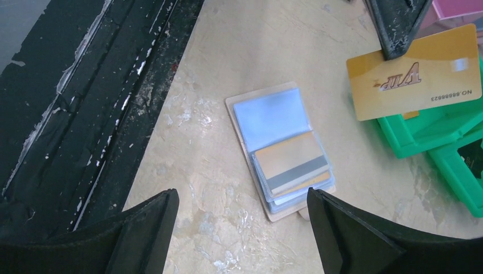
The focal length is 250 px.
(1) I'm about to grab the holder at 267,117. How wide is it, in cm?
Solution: Edge to edge, the holder at 267,117 spans 9.8 centimeters.
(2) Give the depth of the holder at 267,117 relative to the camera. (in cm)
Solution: The z-distance from the camera to the holder at 267,117 is 31.1 centimeters.
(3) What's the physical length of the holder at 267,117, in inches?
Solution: The longest visible dimension of the holder at 267,117 is 6.7 inches.
